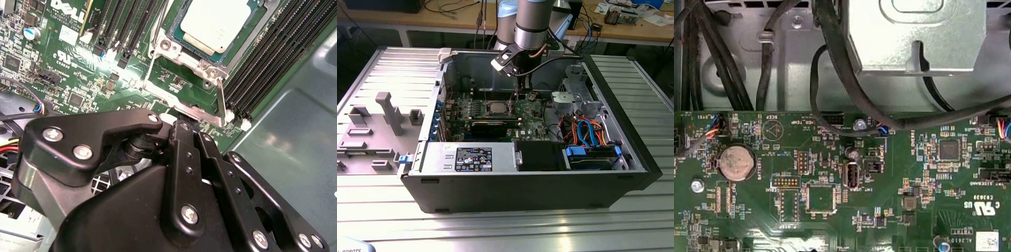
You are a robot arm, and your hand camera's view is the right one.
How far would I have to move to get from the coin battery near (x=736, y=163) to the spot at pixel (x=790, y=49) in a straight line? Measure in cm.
7.8 cm.
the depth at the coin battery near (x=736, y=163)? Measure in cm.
19.1 cm.
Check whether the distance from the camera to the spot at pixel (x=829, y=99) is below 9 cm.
No.
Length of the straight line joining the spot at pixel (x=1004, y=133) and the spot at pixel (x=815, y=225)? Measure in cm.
11.4 cm.
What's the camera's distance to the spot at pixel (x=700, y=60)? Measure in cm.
21.2 cm.
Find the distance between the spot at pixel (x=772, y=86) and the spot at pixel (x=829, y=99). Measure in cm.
3.6 cm.
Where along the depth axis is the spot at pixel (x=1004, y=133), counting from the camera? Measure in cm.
19.4 cm.
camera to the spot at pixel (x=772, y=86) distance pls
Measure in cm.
21.6 cm.
